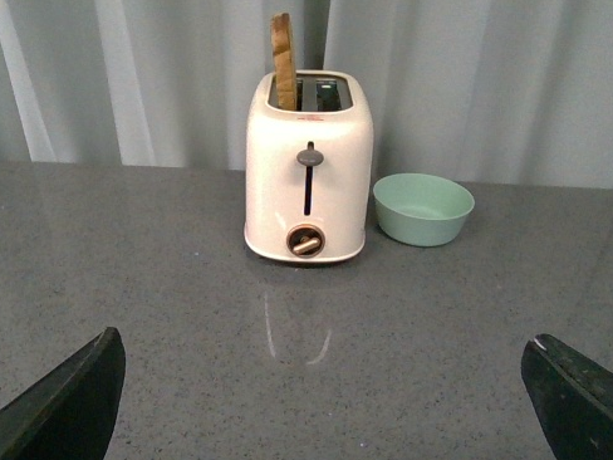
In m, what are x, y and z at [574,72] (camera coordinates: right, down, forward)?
(0.358, -0.211, 0.697)

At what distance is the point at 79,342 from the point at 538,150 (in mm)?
670

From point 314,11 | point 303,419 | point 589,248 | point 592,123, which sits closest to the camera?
point 303,419

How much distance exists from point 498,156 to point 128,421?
631 millimetres

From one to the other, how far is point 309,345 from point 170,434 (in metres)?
0.14

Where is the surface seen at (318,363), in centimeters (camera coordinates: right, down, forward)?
(1.0, 11.5, 43.1)

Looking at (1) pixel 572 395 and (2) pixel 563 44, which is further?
(2) pixel 563 44

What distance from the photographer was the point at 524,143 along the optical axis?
756 mm

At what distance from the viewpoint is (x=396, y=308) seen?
19.78 inches

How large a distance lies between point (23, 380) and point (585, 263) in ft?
1.95

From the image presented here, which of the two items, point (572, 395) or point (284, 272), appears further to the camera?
point (284, 272)

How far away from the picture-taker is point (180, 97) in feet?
2.39

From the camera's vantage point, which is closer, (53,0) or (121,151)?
(53,0)

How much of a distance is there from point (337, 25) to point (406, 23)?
0.09 m

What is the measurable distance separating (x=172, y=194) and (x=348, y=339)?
1.199 ft

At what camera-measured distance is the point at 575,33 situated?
2.212ft

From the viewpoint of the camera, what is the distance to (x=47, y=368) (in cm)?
40.8

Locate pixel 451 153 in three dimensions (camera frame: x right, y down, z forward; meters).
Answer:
(0.208, -0.109, 0.740)

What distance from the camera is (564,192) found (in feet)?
2.49

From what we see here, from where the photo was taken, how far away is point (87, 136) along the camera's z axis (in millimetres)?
772

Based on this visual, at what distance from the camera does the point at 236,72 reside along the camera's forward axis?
69.2 centimetres

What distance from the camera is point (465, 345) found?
0.46 metres

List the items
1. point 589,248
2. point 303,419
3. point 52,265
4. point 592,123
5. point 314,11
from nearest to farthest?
point 303,419 < point 52,265 < point 589,248 < point 314,11 < point 592,123
